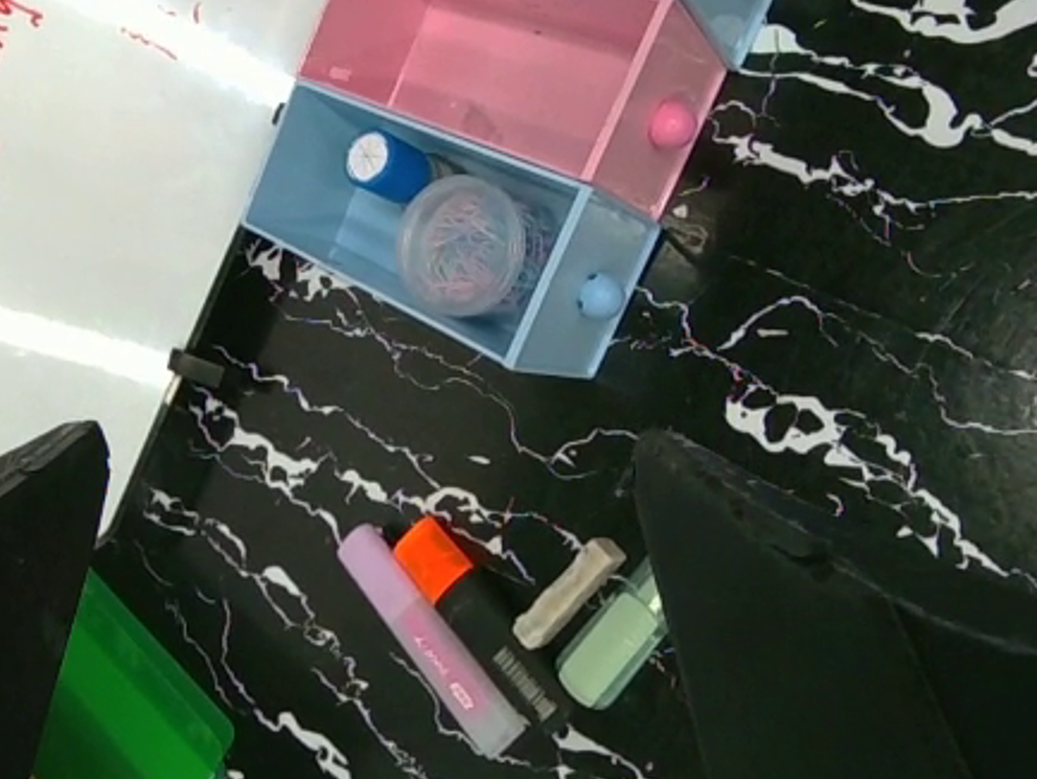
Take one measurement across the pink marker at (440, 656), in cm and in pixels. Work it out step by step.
Actual span ≈ 11.7 cm
Opposite edges: (347, 535), (507, 743)
Span in the image = √((507 - 347)² + (743 - 535)²) = 262 px
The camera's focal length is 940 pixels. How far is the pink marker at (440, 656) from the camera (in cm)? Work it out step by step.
Distance from the camera = focal length · actual span / span in the image = 940 · 11.7 / 262 = 42.0 cm
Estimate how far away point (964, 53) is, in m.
0.347
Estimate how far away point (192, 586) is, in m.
0.525
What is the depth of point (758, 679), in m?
0.102
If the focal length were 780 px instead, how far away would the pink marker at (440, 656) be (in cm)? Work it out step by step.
Distance from the camera = focal length · actual span / span in the image = 780 · 11.7 / 262 = 34.8 cm
